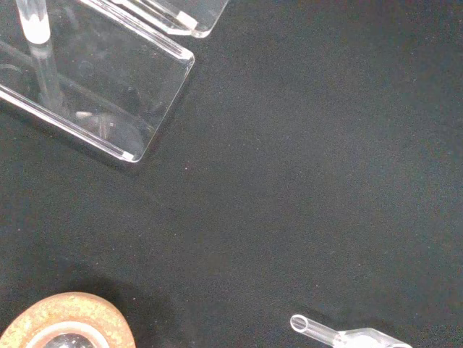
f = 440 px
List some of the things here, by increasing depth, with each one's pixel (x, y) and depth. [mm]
1. clear plastic tube: [33, 14], 278 mm
2. clear plastic tray: [103, 76], 312 mm
3. clear plastic tube: [312, 329], 327 mm

